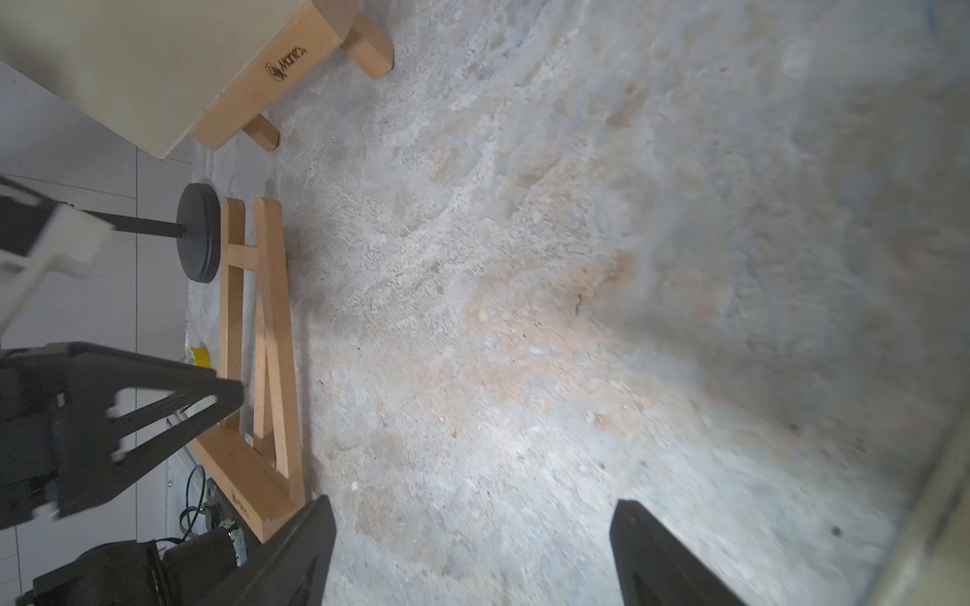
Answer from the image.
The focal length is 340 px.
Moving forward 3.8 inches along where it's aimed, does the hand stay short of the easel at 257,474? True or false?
true
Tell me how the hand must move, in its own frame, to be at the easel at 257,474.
It's 0.20 metres left, 0.18 metres down and 0.16 metres forward in the gripper's frame.
